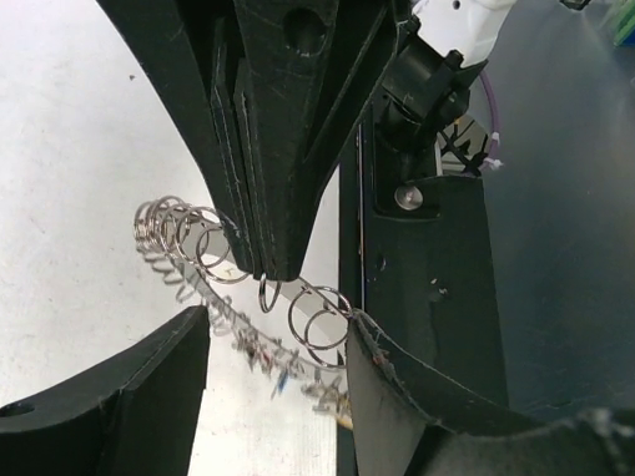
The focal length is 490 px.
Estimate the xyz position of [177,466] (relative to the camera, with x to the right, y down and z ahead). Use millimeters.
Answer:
(-32, 53, 108)

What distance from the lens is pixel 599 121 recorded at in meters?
0.618

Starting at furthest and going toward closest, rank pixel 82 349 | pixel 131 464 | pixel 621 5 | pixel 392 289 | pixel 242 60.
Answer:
pixel 621 5 → pixel 392 289 → pixel 82 349 → pixel 242 60 → pixel 131 464

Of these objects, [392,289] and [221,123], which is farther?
[392,289]

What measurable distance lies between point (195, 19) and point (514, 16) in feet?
2.289

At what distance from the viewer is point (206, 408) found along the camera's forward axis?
1.366ft

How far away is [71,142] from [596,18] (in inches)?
27.29

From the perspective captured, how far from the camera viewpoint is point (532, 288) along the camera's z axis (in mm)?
511

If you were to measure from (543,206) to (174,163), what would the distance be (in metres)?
0.404

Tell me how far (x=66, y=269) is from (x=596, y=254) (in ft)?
1.785

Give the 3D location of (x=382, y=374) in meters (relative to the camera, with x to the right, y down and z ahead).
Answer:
(0.012, 0.026, 0.093)

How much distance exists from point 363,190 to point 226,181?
16.61 inches

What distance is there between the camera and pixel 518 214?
0.546 metres

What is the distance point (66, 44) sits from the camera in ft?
1.838

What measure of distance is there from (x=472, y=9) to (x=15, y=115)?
46.1 centimetres

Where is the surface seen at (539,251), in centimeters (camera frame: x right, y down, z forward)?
(23.5, 1.4, 53.0)

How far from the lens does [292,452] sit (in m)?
0.411

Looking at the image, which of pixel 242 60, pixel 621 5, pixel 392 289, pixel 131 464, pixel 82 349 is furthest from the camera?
pixel 621 5

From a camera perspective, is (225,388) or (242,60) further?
(225,388)

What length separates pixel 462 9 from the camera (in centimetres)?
40.1

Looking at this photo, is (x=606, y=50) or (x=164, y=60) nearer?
(x=164, y=60)

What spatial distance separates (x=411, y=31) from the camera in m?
0.432

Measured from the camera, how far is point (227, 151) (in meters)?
0.110
